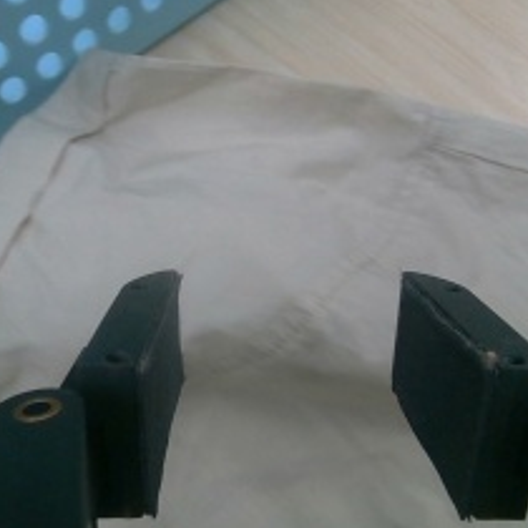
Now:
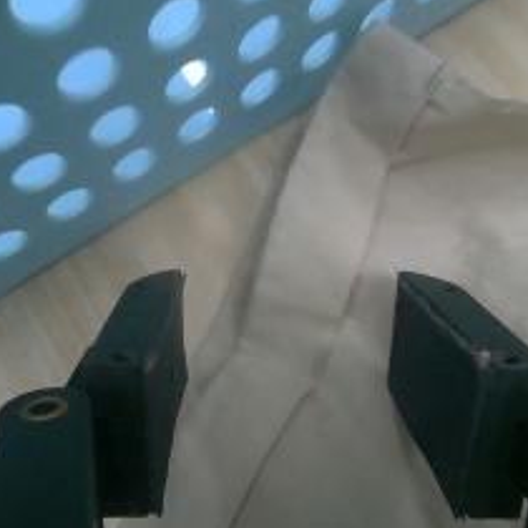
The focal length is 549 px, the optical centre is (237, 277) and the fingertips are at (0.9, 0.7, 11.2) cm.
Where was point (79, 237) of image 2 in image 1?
out of view
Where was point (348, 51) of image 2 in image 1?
[70, 71]
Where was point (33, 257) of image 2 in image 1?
out of view
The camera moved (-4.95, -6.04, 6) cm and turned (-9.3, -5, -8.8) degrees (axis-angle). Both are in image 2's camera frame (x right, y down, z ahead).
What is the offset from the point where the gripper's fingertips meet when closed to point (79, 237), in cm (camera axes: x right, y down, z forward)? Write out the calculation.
Same point in image 1: out of view, so can't triangulate
Depth by eye: about 12.3 cm
Right of the camera = (x - centre x) * depth / focal length = (79 - 237) * 12.3 / 549 = -3.5 cm
Down from the camera = (y - centre y) * depth / focal length = (237 - 277) * 12.3 / 549 = -0.9 cm
From the fingertips = (right, down, depth) - fingertips = (-3.5, -0.9, 12.3) - (0.9, 0.7, 11.2) = (-4.4, -1.6, 1.1) cm
Between the fingers? no
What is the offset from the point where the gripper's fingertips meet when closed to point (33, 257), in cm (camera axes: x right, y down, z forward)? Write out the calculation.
Same point in image 1: out of view, so can't triangulate
Depth by eye: about 11.8 cm
Right of the camera = (x - centre x) * depth / focal length = (33 - 237) * 11.8 / 549 = -4.4 cm
Down from the camera = (y - centre y) * depth / focal length = (257 - 277) * 11.8 / 549 = -0.4 cm
From the fingertips = (right, down, depth) - fingertips = (-4.4, -0.4, 11.8) - (0.9, 0.7, 11.2) = (-5.3, -1.1, 0.6) cm
Between the fingers? no
